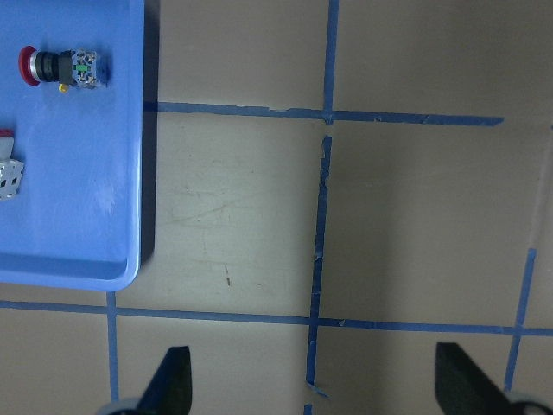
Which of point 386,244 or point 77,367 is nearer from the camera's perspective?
point 386,244

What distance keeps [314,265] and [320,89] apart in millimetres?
196

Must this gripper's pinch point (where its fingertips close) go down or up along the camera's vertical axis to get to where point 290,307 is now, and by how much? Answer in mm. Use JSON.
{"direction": "down", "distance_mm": 60}

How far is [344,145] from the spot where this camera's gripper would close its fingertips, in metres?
0.305

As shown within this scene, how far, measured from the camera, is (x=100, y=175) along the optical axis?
44.3 centimetres

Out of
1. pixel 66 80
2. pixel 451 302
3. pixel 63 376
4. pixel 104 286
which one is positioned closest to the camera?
pixel 66 80

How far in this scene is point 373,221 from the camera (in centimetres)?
44.9

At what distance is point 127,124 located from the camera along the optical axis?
0.431m

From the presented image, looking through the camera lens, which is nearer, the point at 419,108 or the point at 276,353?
the point at 419,108

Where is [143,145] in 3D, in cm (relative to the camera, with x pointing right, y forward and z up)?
(-15.0, 43.7, 6.7)

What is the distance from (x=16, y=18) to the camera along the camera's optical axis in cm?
41.2

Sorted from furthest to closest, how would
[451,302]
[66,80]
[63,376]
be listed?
1. [63,376]
2. [451,302]
3. [66,80]

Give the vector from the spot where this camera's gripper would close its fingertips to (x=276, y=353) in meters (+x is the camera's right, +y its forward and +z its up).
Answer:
(-0.017, 0.324, -0.119)

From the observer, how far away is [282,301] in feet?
1.544

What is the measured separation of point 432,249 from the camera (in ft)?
1.491

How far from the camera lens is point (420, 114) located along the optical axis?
42.5 cm

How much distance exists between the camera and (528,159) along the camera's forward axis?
0.432 metres

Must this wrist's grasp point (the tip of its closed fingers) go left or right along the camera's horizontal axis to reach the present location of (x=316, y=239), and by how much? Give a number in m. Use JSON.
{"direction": "right", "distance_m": 0.030}

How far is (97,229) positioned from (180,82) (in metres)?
0.191

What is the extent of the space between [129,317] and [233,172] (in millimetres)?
218

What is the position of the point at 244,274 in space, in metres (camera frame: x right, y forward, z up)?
(-0.042, 0.465, -0.079)

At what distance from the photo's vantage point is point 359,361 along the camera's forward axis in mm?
485

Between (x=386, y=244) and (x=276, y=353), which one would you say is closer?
(x=386, y=244)

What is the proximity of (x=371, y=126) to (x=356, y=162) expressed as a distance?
41mm

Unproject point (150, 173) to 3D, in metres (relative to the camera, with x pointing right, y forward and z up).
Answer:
(-0.143, 0.443, 0.037)

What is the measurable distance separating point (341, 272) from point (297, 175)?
0.406 feet

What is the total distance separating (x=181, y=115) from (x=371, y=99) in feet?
0.664
